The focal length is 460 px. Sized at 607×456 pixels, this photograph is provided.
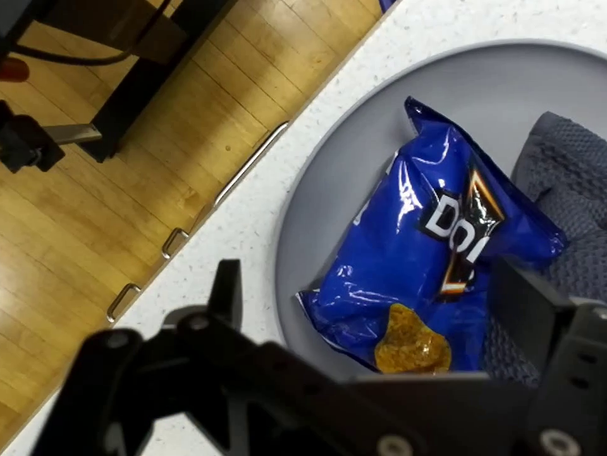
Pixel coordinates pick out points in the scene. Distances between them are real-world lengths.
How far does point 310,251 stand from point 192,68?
915 mm

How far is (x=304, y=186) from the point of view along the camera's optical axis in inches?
10.31

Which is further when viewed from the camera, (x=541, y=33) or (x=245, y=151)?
(x=245, y=151)

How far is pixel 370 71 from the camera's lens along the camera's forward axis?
0.260 m

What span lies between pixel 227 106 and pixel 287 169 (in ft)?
2.892

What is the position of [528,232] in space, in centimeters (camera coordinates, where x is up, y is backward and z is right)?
(-0.2, -22.5, 10.6)

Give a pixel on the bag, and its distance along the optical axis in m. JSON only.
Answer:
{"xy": [407, 215], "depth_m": 0.246}

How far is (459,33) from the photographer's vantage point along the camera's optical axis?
25.9 cm

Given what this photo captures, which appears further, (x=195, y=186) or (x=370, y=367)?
(x=195, y=186)

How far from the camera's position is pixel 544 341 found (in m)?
0.128

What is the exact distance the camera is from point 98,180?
1.115 meters

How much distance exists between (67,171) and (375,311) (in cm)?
106.4

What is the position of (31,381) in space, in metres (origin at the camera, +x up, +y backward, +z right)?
(-0.425, -1.246, -0.753)

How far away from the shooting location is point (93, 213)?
113.5 cm

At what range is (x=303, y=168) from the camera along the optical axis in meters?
0.254

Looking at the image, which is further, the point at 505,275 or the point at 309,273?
the point at 309,273

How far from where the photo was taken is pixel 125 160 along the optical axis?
110.7 centimetres

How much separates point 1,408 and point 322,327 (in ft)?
4.553
